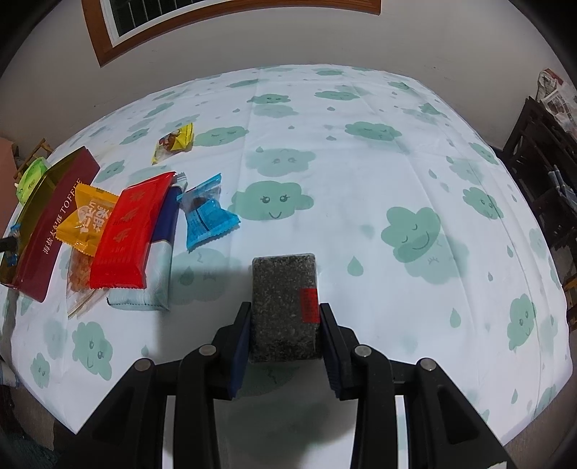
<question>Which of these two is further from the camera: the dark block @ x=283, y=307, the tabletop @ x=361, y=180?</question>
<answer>the tabletop</answer>
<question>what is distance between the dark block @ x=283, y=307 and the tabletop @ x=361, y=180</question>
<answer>approx. 13.6 cm</answer>
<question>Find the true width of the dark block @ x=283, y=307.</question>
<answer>approx. 3.3 cm</answer>
